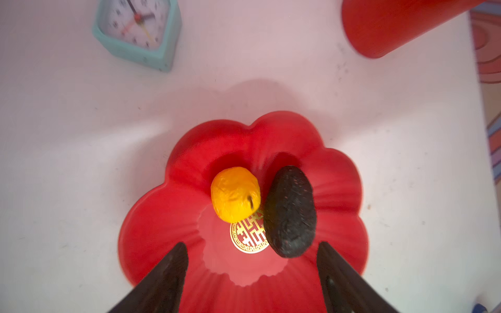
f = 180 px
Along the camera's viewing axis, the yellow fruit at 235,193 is 15.8 cm out.
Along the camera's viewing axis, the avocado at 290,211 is 17.1 cm out.
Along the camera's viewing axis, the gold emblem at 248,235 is 21.8 cm out.
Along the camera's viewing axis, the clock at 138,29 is 16.0 cm out.
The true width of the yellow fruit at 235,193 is 4.9 cm.
